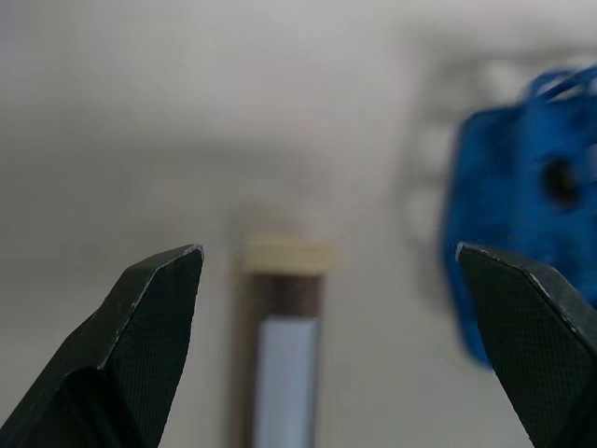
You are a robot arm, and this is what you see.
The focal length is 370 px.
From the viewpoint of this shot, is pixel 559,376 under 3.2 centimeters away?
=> no
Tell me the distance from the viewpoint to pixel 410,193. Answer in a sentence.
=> The camera is separated from pixel 410,193 by 0.187 meters.
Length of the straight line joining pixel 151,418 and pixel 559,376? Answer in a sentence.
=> Measured point to point, pixel 151,418 and pixel 559,376 are 0.073 meters apart.
